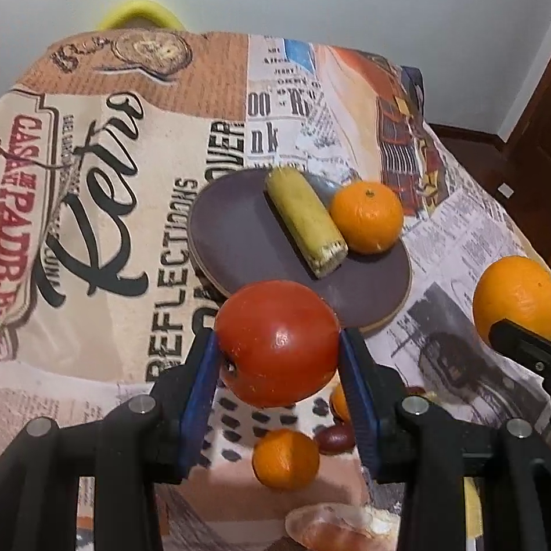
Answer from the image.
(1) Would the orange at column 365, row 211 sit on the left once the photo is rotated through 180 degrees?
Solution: yes
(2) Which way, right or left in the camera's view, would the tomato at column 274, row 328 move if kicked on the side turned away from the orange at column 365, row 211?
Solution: right
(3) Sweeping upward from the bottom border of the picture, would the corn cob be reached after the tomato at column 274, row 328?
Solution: yes
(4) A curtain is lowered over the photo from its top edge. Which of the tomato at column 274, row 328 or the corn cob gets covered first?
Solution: the corn cob
